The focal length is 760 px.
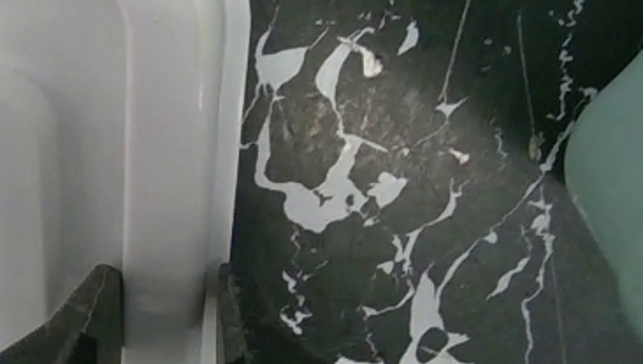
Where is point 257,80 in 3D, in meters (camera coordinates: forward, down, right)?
(0.143, -0.019, -0.012)

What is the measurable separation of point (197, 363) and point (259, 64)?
6.5cm

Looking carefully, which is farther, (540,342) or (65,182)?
(540,342)

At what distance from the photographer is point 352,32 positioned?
5.60 inches

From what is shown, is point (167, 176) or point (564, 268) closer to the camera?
point (167, 176)

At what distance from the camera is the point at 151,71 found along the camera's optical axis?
0.432ft

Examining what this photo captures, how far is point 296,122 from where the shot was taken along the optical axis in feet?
0.486

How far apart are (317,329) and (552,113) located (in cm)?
6.6

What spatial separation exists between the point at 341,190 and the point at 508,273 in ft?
0.140

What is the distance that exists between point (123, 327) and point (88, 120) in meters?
0.044

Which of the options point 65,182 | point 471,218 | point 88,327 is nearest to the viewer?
point 88,327

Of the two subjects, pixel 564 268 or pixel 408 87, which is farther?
pixel 564 268

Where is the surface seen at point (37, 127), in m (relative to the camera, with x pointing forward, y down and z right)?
(0.133, -0.010, -0.052)

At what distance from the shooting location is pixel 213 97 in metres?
0.136

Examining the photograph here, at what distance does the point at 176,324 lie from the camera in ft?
0.503

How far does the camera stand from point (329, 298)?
0.167 meters

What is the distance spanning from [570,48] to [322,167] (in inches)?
2.01

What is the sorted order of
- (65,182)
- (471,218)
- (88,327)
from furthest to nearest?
(471,218) → (65,182) → (88,327)

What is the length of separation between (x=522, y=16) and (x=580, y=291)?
64 millimetres

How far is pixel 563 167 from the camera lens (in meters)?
0.161

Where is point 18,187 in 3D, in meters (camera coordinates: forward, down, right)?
(0.137, 0.001, -0.057)

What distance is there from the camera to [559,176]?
0.532 feet

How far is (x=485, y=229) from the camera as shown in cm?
16.5
